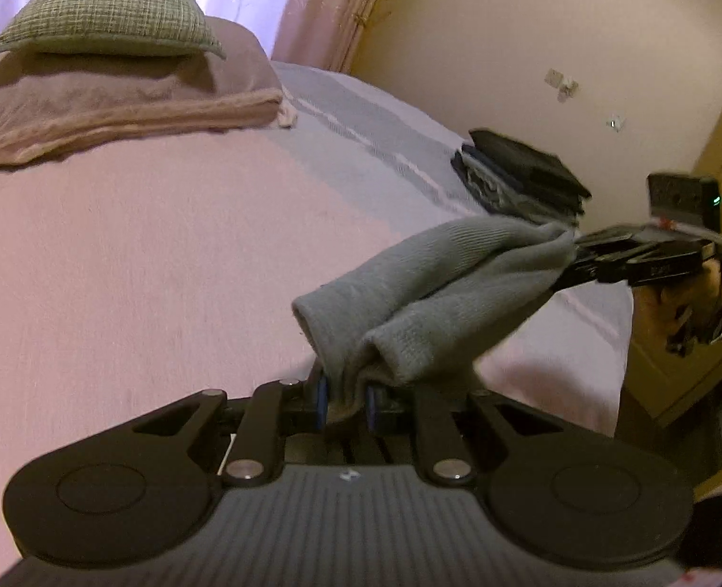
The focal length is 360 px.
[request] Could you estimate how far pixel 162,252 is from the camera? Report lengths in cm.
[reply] 32.5 cm
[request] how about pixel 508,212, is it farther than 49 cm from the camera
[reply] Yes
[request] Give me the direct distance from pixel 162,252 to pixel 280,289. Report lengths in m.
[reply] 0.133 m
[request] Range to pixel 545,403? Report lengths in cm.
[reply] 36.7 cm
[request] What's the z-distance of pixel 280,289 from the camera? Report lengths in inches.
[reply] 13.7 in
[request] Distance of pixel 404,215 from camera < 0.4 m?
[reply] No
